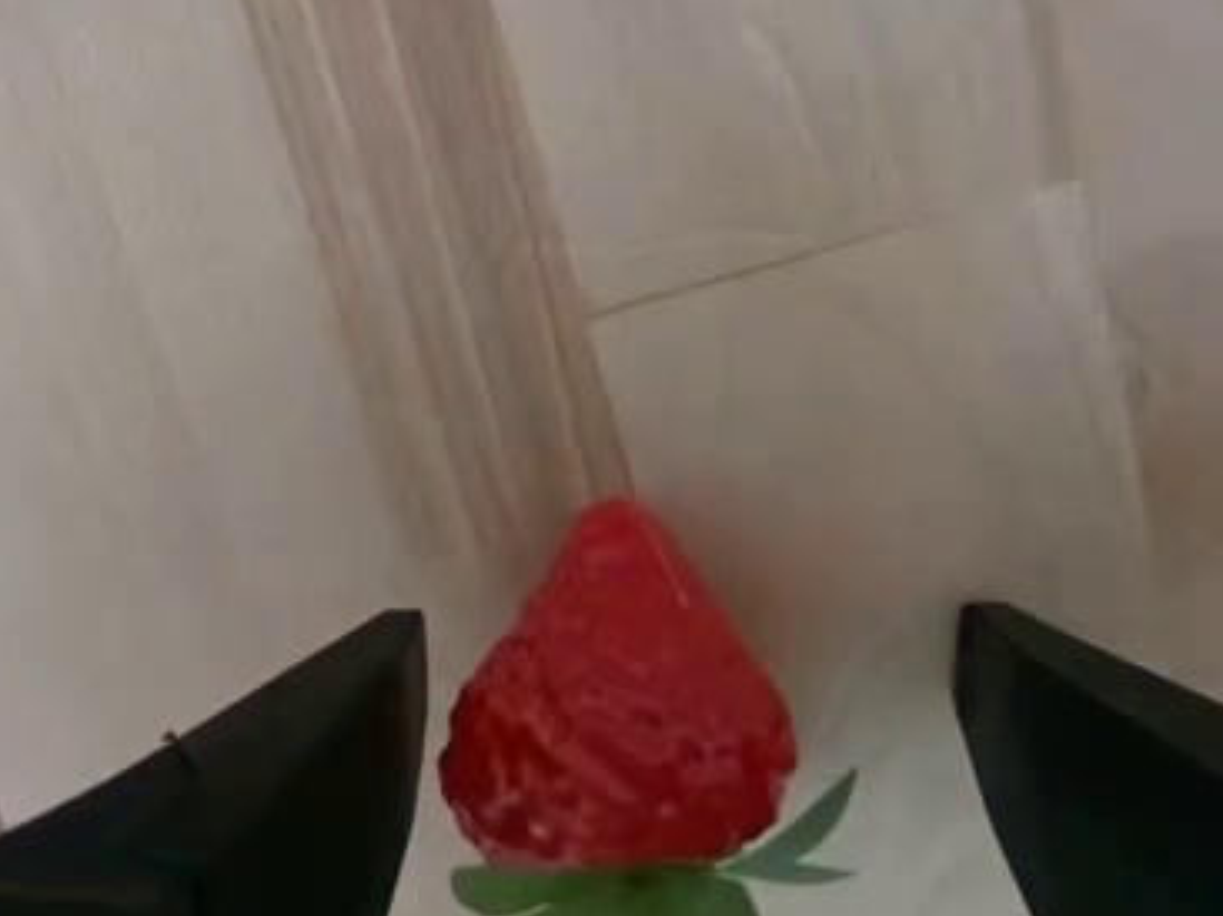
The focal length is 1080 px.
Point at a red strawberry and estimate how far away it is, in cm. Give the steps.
Pixel: (623, 743)
Endpoints: (459, 814), (735, 630)
Size in the image = sqrt((735 - 459)^2 + (814 - 630)^2) = 332 px
Physical size ≈ 2.9 cm
Depth = focal length * physical size / size in the image = 1080 * 2.9 / 332 = 9.4 cm
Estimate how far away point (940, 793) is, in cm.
10.9
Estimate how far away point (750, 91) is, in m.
0.095
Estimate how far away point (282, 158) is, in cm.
10.5
